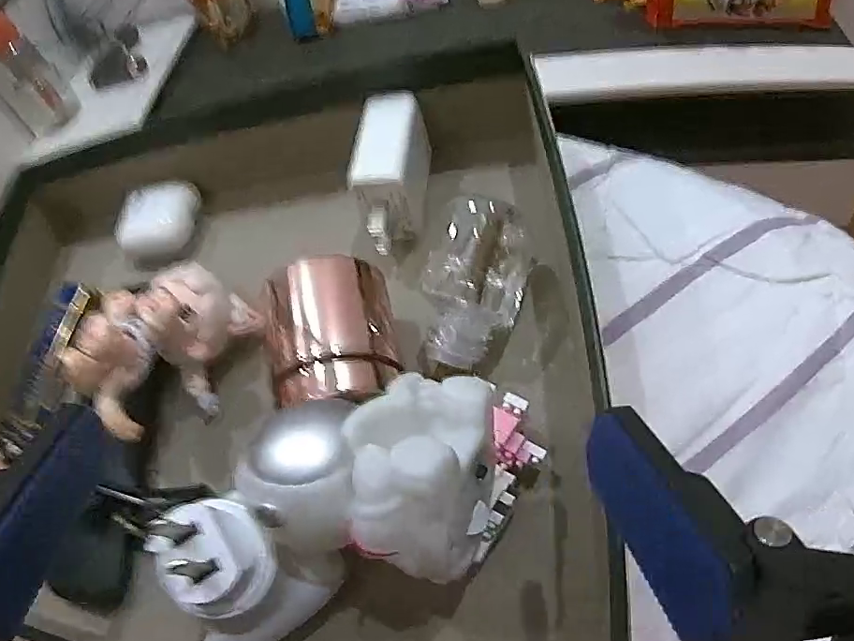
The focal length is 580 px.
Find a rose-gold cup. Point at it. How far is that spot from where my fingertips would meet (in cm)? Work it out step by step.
Where the fingertips would meet: at (347, 407), depth ≈ 12.9 cm
Rose-gold cup: at (330, 339), depth ≈ 18.3 cm
Ahead = object depth - fingertip depth = 18.3 - 12.9 = 5.4 cm
Right of the fingertips ≈ -0.5 cm
Down from the fingertips ≈ -0.7 cm
Distance = √(ahead² + right² + down²) = √(5.4² + (-0.5)² + (-0.7)²) = 5.5 cm
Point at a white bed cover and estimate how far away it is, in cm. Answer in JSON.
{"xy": [751, 335], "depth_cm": 17.2}
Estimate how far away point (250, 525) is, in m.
0.143
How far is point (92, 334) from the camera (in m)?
0.185
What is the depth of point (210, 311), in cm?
22.0
